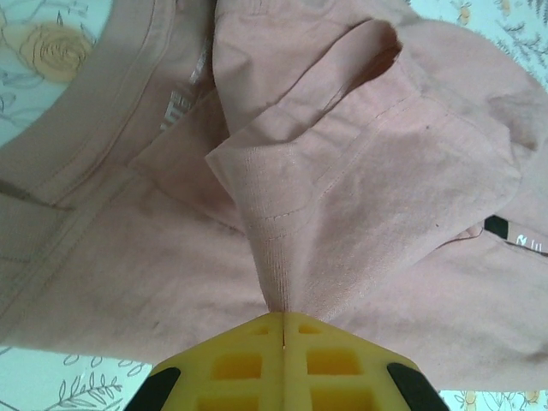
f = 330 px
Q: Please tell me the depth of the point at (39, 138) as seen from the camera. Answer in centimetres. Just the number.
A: 13.7
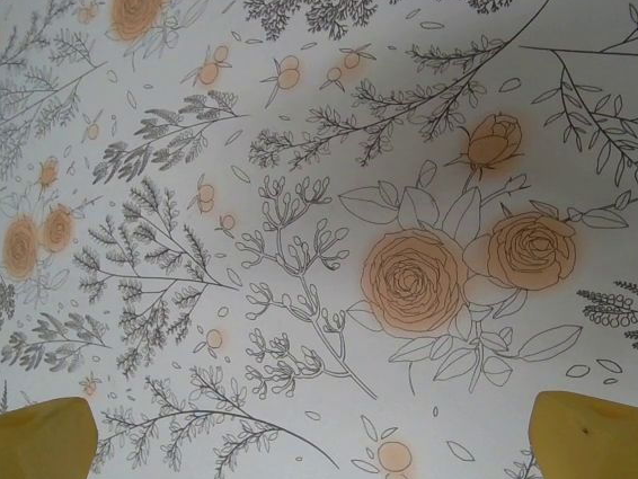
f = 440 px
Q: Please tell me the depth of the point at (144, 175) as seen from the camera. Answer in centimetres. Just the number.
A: 23.3
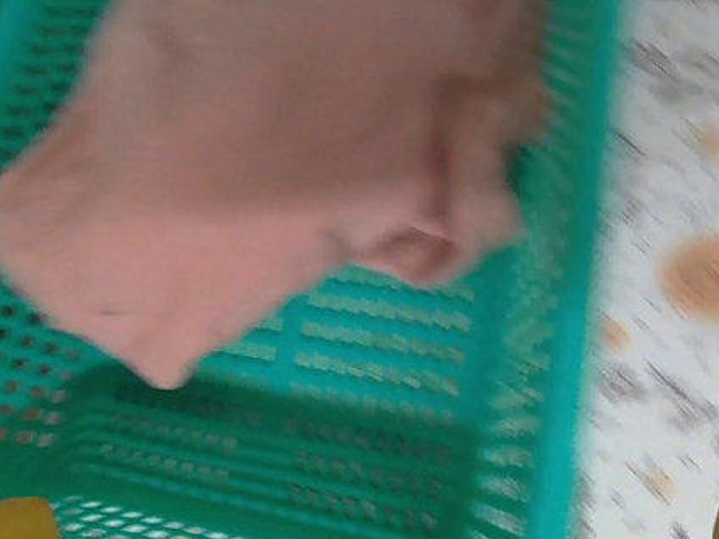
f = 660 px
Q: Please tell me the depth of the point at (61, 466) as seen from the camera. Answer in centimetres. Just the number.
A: 31.9
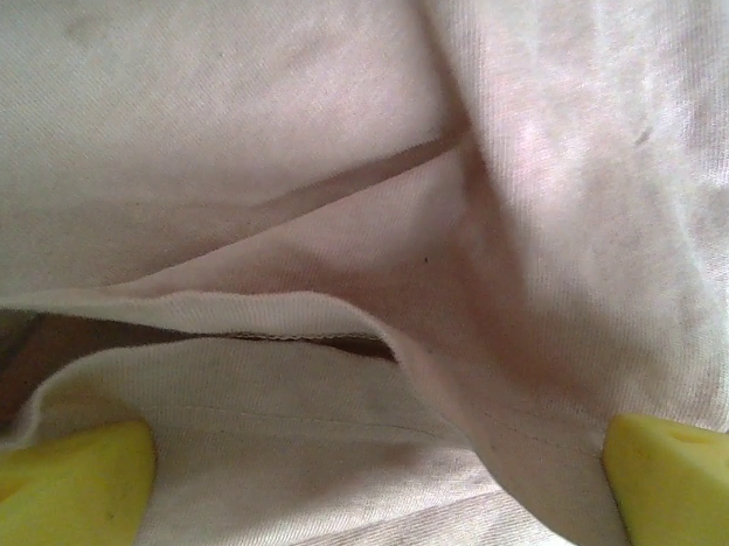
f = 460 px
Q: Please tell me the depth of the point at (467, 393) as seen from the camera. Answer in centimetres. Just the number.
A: 10.5
